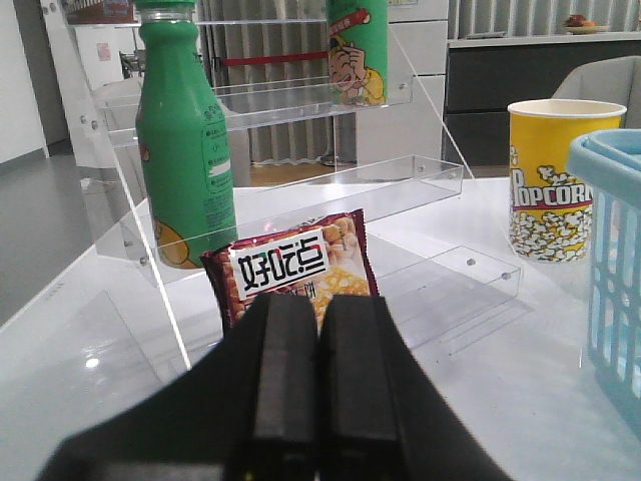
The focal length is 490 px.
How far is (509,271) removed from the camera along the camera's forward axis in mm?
567

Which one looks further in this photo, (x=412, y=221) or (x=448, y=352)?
(x=412, y=221)

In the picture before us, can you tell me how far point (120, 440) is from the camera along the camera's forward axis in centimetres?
6.1

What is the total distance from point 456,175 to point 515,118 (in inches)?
4.13

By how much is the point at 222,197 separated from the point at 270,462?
322mm

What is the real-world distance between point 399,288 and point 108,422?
1.620 feet

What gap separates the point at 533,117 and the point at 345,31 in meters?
0.223

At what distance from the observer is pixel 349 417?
73mm

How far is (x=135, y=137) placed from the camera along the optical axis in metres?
0.404

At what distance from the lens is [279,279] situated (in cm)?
36.5

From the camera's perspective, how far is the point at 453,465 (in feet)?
0.213

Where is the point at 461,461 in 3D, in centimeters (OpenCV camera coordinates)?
(1.9, 3.2, 6.6)

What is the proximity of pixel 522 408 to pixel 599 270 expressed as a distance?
11.6 centimetres

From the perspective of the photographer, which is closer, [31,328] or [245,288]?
[245,288]

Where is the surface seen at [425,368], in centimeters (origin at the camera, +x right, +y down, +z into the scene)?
(8.7, 12.6, 41.3)

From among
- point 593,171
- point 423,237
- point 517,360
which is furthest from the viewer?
point 423,237

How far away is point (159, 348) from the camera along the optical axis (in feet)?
1.512

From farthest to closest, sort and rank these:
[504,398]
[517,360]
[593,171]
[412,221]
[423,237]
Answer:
[412,221]
[423,237]
[517,360]
[504,398]
[593,171]

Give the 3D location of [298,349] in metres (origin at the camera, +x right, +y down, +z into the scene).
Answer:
(-0.004, 0.024, 0.092)

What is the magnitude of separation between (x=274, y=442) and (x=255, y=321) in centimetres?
3.3

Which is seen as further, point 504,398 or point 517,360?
point 517,360

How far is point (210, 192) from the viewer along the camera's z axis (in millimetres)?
370

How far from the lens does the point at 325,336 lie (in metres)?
0.100
